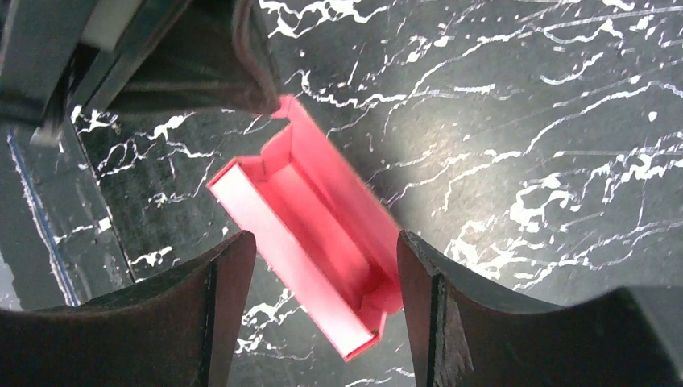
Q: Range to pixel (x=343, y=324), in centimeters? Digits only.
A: 18.9
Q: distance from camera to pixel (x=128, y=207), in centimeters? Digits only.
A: 29.7
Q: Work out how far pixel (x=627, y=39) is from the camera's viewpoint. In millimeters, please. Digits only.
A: 226
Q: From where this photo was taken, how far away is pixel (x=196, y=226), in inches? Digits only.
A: 11.4
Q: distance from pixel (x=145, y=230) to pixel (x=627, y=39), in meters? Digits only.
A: 0.386
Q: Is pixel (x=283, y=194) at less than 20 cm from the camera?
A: No.
